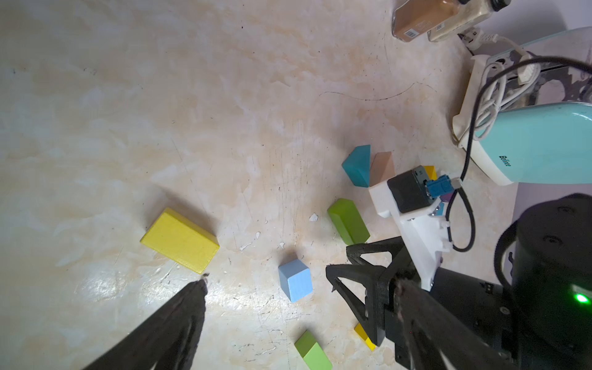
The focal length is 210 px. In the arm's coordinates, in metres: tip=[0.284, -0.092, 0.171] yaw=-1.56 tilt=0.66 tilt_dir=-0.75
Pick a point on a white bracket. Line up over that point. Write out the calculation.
White bracket: pixel (417, 230)
Going straight down, the gripper lands at: (232, 224)
Error right in the picture ≈ 0.129 m
Error up in the picture ≈ 0.007 m, after correcting for the viewing angle (in raw pixels, the point is below the landing spot)
Picture right, in the arm's axes = (cos(yaw), sin(yaw)) = (cos(-1.56), sin(-1.56)) = (0.011, -1.000)
Picture up, in the arm's axes = (-sin(yaw), cos(yaw)) = (1.000, 0.011)
Move = error right × picture right + error up × picture up = 0.129 × (0.011, -1.000) + 0.007 × (1.000, 0.011) = (0.008, -0.129) m
Goal = tip + move = (0.284, -0.092) + (0.008, -0.129) = (0.292, -0.221) m
Distance to move = √(0.008² + (-0.129)²) = 0.129 m
Already lined up (within 0.02 m)? 0.129 ≥ 0.02, so no
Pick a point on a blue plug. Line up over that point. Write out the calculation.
Blue plug: pixel (437, 187)
Going straight down, the gripper lands at: (232, 224)
Error right in the picture ≈ 0.143 m
Error up in the picture ≈ 0.040 m
Picture right, in the arm's axes = (cos(yaw), sin(yaw)) = (cos(-1.56), sin(-1.56)) = (0.011, -1.000)
Picture up, in the arm's axes = (-sin(yaw), cos(yaw)) = (1.000, 0.011)
Move = error right × picture right + error up × picture up = 0.143 × (0.011, -1.000) + 0.040 × (1.000, 0.011) = (0.042, -0.143) m
Goal = tip + move = (0.284, -0.092) + (0.042, -0.143) = (0.326, -0.235) m
Distance to move = √(0.042² + (-0.143)²) = 0.149 m
Already lined up (within 0.02 m)? 0.149 ≥ 0.02, so no
